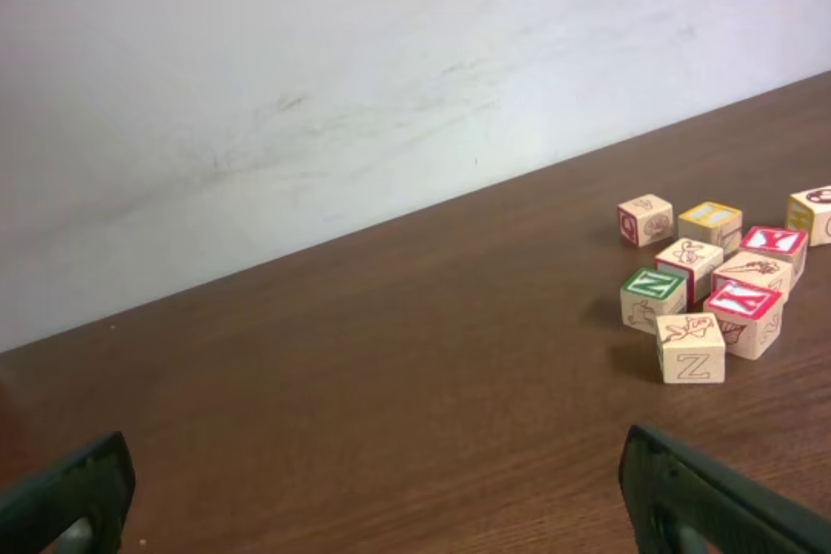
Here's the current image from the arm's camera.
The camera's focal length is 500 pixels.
**which one is more distant the round symbol located at <825, 194> or the red-lettered block located at <745, 307>
A) the red-lettered block
B) the round symbol**
B) the round symbol

**Would you say the red-lettered block located at <745, 307> is wider than 9.1cm?
A) Yes
B) No**
B) No

